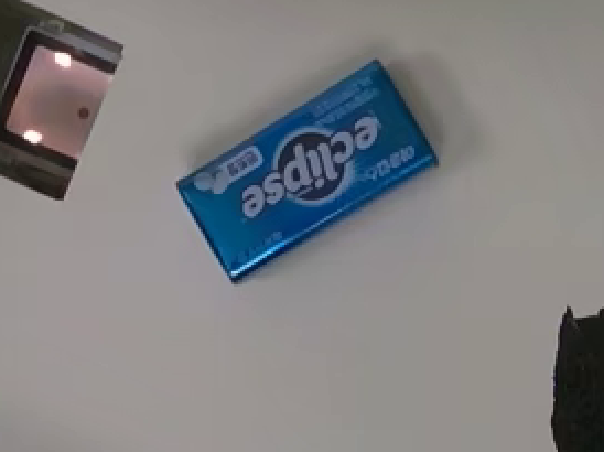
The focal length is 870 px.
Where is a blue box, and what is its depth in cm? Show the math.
Location: (351, 144)
Edge pixels: (203, 230), (406, 110)
Size in the image = √((406 − 203)² + (230 − 110)²) = 236 px
Real size ≈ 7.5 cm
Distance = focal length × real size ÷ size in the image = 870 × 7.5 ÷ 236 = 27.6 cm
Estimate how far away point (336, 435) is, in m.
0.298
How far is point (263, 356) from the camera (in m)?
0.301
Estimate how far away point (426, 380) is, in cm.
29.4
